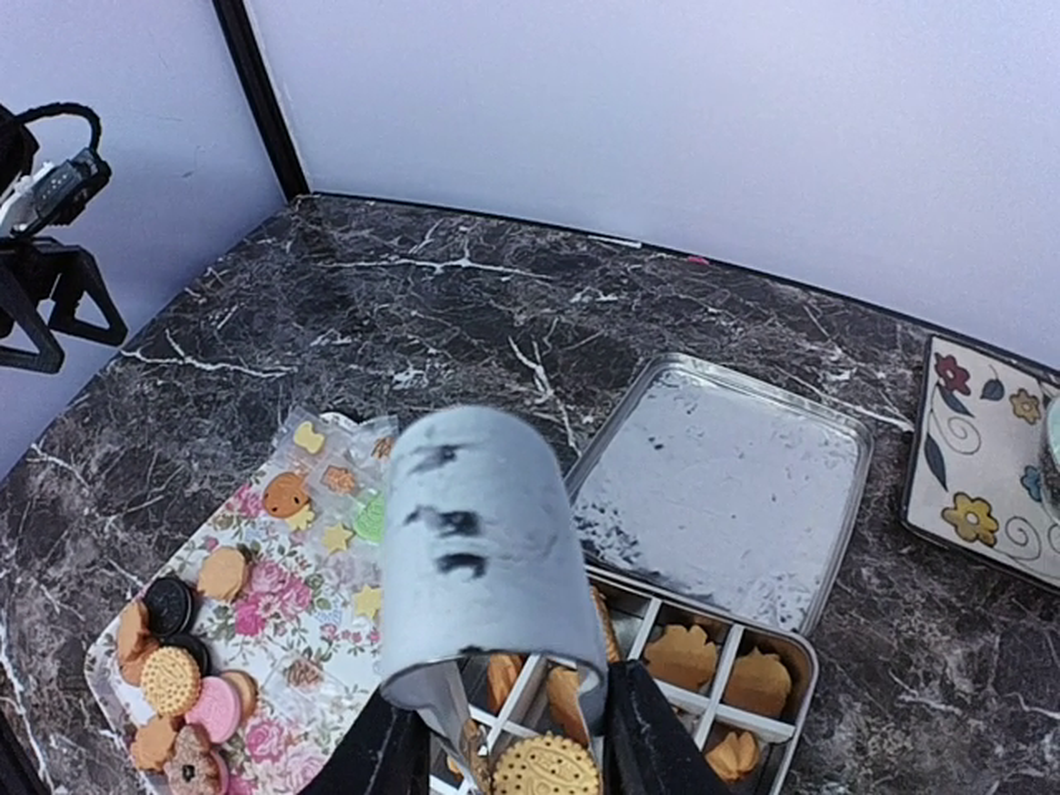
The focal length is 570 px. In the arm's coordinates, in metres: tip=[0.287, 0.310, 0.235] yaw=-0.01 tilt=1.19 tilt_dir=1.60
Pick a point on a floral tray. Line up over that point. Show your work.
Floral tray: pixel (973, 487)
Where the gripper would land: (516, 686)
Gap right in the picture ≈ 0.308 m
Gap up in the picture ≈ 0.139 m
Picture right, in the arm's axes = (cos(yaw), sin(yaw)) = (cos(-0.01), sin(-0.01)) = (1.000, -0.010)
Picture up, in the arm's axes = (-sin(yaw), cos(yaw)) = (0.010, 1.000)
Move = gap right · picture right + gap up · picture up = 0.308 · (1.000, -0.010) + 0.139 · (0.010, 1.000) = (0.309, 0.136) m
New position = tip + move = (0.287, 0.310) + (0.309, 0.136) = (0.596, 0.446) m
Distance to move = √(0.309² + 0.136²) = 0.338 m
Lined up before the move (within 0.02 m)? 0.338 ≥ 0.02, so no
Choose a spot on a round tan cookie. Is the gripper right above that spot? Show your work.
Round tan cookie: pixel (168, 683)
Where the gripper would land: (516, 686)
Gap right in the picture ≈ -0.249 m
Gap up in the picture ≈ 0.034 m
Picture right, in the arm's axes = (cos(yaw), sin(yaw)) = (cos(-0.01), sin(-0.01)) = (1.000, -0.010)
Picture up, in the arm's axes = (-sin(yaw), cos(yaw)) = (0.010, 1.000)
Move = gap right · picture right + gap up · picture up = -0.249 · (1.000, -0.010) + 0.034 · (0.010, 1.000) = (-0.249, 0.036) m
New position = tip + move = (0.287, 0.310) + (-0.249, 0.036) = (0.038, 0.346) m
Distance to move = √((-0.249)² + 0.036²) = 0.252 m
Lined up (within 0.02 m)? 0.252 ≥ 0.02, so no
